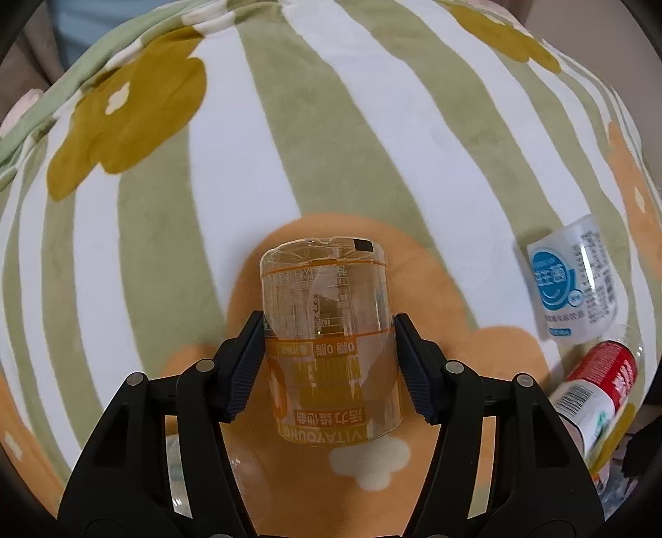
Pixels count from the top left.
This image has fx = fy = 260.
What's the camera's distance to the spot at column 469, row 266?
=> 14.2 centimetres
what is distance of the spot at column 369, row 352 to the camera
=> 8.7 centimetres
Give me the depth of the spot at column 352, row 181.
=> 15.6 centimetres
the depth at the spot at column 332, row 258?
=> 9.2 centimetres
